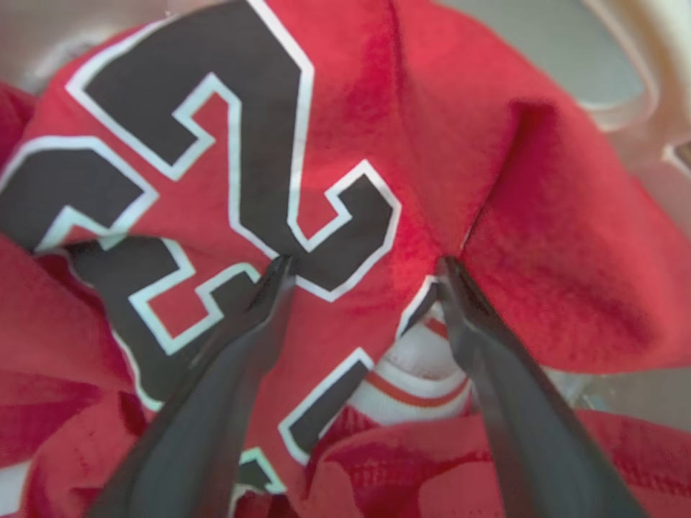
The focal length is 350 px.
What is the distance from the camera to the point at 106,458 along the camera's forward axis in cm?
10.3

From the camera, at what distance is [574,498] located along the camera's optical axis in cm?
5.0

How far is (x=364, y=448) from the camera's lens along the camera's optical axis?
0.10 meters

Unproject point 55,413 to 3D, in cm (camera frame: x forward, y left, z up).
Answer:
(10.6, 8.8, -4.7)

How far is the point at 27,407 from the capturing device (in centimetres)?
10.2

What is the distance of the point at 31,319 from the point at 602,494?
113 mm

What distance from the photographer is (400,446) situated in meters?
0.10

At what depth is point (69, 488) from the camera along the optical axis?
0.10 metres

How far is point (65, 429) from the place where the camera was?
0.344 ft

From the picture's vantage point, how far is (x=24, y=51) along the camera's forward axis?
88 mm

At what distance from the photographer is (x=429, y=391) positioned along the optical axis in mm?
102

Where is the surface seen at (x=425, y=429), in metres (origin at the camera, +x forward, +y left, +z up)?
(0.098, -0.023, -0.048)

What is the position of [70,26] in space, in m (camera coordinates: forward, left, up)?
(0.086, 0.071, 0.060)

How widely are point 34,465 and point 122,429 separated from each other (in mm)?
28
